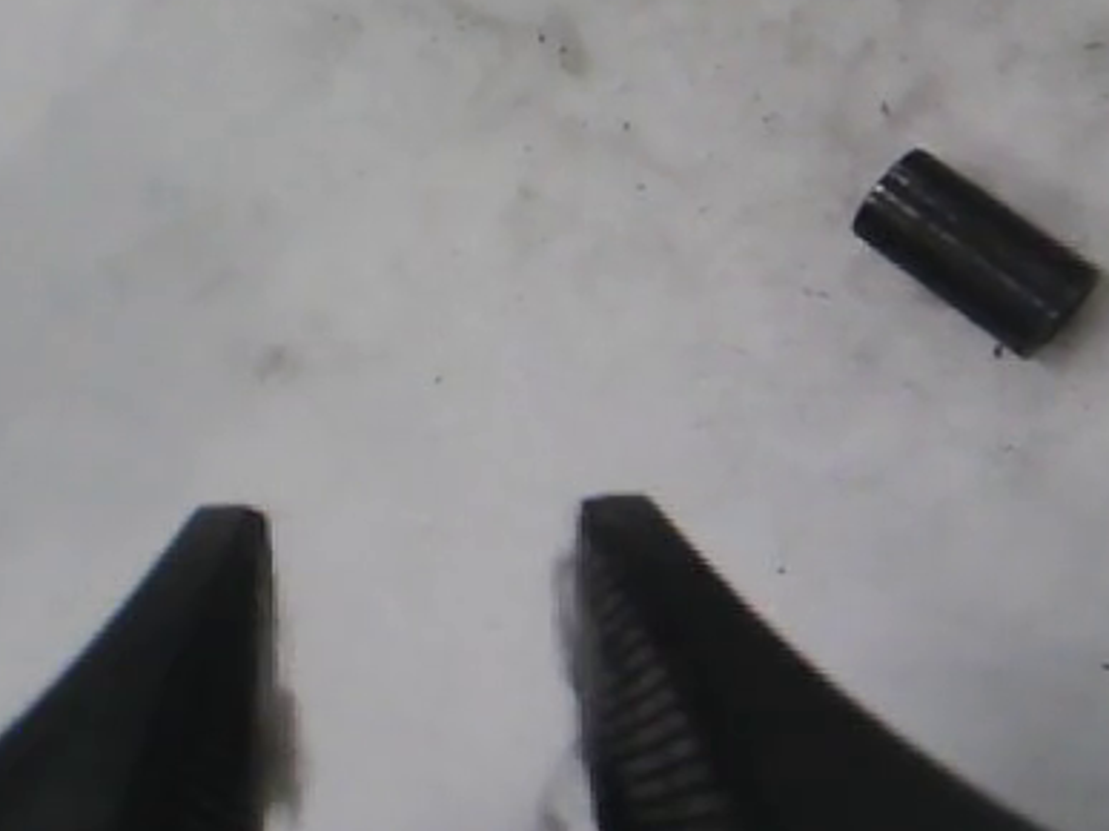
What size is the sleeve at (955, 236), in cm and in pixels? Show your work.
Real size ≈ 3.6 cm
Opposite edges: (878, 178), (1070, 322)
Apparent size = √((1070 - 878)² + (322 - 178)²) = 240 px
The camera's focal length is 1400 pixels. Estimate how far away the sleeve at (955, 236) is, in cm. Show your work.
Depth = focal length × real size / apparent size = 1400 × 3.6 / 240 = 21.0 cm
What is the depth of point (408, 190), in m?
0.28
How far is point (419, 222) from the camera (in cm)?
28.2
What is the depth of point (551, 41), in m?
0.27
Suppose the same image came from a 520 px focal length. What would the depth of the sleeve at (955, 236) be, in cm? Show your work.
Depth = focal length × real size / apparent size = 520 × 3.6 / 240 = 7.8 cm
